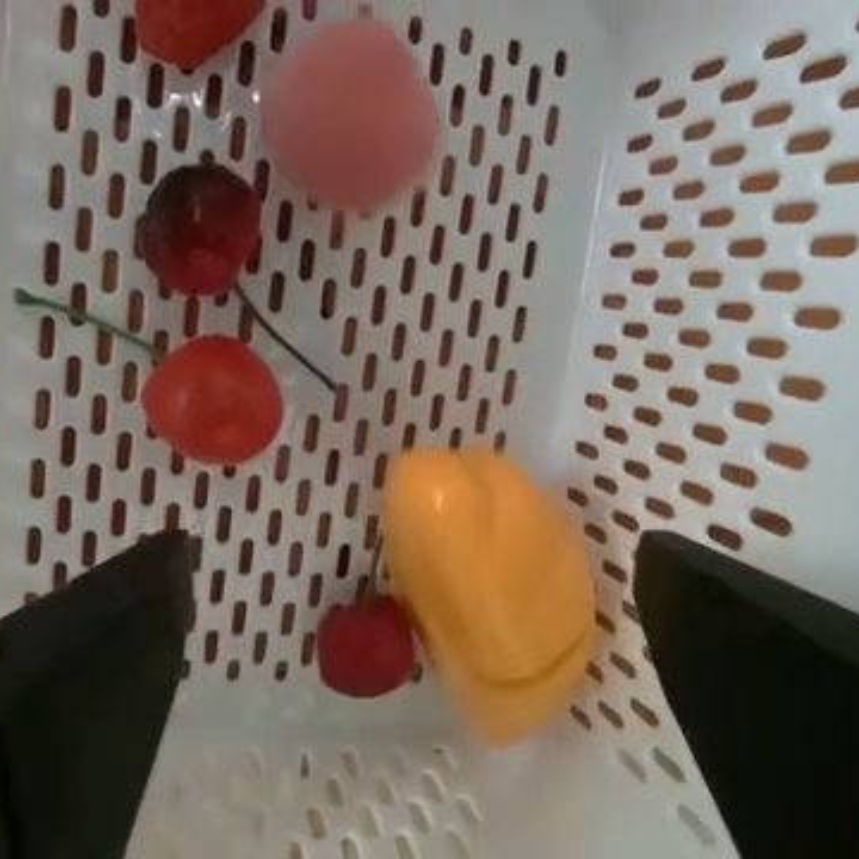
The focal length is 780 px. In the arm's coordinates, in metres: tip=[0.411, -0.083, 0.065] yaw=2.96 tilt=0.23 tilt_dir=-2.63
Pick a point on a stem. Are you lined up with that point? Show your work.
Stem: at (294, 351)
Where the gripper would land: (354, 463)
Gap right in the picture ≈ -0.014 m
Gap up in the picture ≈ 0.025 m
Picture right, in the arm's axes = (cos(yaw), sin(yaw)) = (cos(2.96), sin(2.96)) = (-0.984, 0.181)
Picture up, in the arm's axes = (-sin(yaw), cos(yaw)) = (-0.181, -0.984)
Move = gap right · picture right + gap up · picture up = -0.014 · (-0.984, 0.181) + 0.025 · (-0.181, -0.984) = (0.009, -0.027) m
New position = tip + move = (0.411, -0.083) + (0.009, -0.027) = (0.420, -0.110) m
Length of the move = √(0.009² + (-0.027)²) = 0.028 m
Lined up (within 0.02 m)? 0.028 ≥ 0.02, so no
